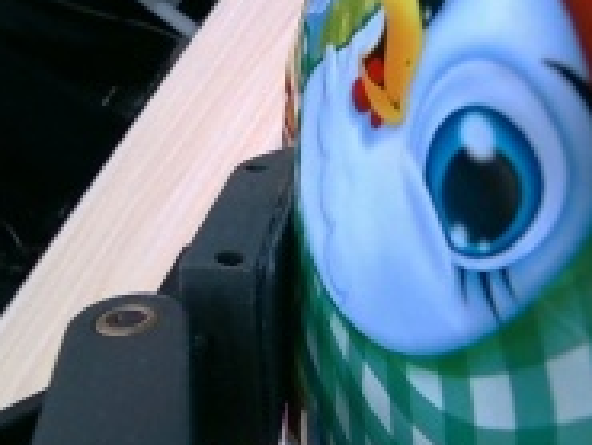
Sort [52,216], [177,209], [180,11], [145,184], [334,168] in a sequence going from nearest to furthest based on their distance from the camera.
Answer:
1. [334,168]
2. [177,209]
3. [145,184]
4. [180,11]
5. [52,216]

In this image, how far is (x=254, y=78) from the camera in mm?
423

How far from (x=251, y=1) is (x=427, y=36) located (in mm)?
437

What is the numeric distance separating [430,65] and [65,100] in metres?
1.83

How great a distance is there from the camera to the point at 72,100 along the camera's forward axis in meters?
1.79

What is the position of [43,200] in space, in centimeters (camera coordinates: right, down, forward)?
(-64.1, -5.9, 190.0)

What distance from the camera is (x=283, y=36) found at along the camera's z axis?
0.42 meters

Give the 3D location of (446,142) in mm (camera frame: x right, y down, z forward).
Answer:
(14, -7, 62)

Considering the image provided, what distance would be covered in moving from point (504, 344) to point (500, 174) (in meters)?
0.01

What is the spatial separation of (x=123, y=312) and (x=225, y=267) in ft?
0.04

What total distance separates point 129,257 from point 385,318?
377mm

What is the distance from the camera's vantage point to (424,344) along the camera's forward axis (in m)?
0.07

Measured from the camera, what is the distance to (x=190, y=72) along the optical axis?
49.5 cm

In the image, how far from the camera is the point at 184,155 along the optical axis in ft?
1.46

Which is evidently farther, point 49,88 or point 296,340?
point 49,88

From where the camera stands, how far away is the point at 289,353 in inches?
3.71

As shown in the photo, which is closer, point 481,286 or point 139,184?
point 481,286

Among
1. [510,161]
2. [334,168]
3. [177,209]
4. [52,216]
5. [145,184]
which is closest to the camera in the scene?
[510,161]

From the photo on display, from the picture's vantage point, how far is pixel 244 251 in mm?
91

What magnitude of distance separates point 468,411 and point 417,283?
0.01 meters

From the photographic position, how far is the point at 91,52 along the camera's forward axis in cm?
181.4

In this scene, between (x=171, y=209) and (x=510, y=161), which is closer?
(x=510, y=161)

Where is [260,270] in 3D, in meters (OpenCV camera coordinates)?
(-0.004, 0.006, 0.089)
